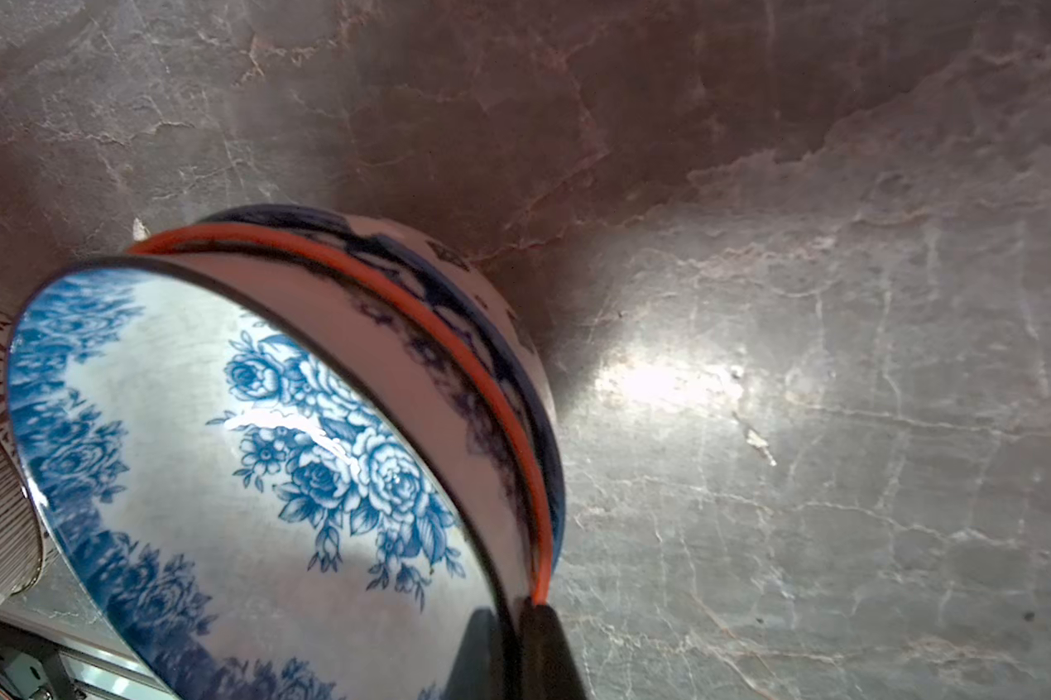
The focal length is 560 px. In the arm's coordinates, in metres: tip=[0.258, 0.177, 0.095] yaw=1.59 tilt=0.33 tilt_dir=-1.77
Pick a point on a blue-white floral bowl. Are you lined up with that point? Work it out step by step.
Blue-white floral bowl: pixel (280, 455)
Spot straight below the gripper: (600, 392)
Error right in the image ≈ -0.080 m
Error up in the image ≈ -0.007 m
Image right, in the arm's axes = (cos(yaw), sin(yaw)) = (cos(1.59), sin(1.59)) = (-0.019, 1.000)
Image up, in the arm's axes = (-sin(yaw), cos(yaw)) = (-1.000, -0.019)
Move = error right * image right + error up * image up = -0.080 * (-0.019, 1.000) + (-0.007) * (-1.000, -0.019) = (0.009, -0.080) m
Target = tip + move = (0.258, 0.177) + (0.009, -0.080) = (0.267, 0.097) m
Distance to move = sqrt(0.009^2 + (-0.080)^2) = 0.081 m
Lined up (within 0.02 m)? 0.081 >= 0.02, so no
